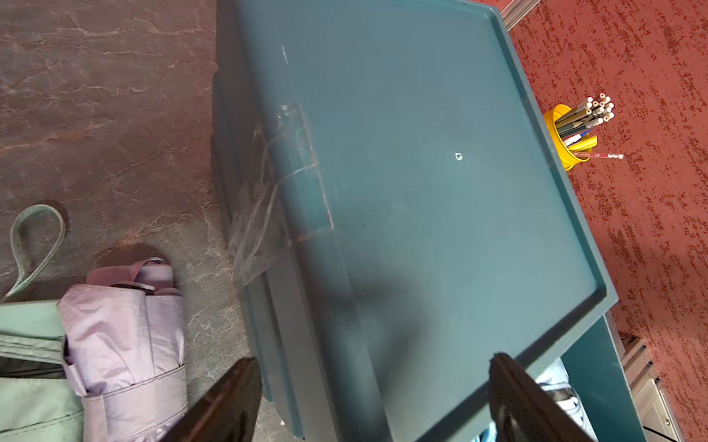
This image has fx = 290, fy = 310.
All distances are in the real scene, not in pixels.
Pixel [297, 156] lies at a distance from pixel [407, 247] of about 55 millimetres.
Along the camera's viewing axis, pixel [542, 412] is 69 millimetres out.
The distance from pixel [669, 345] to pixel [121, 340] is 843 millimetres.
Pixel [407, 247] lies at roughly 122 millimetres from the camera.
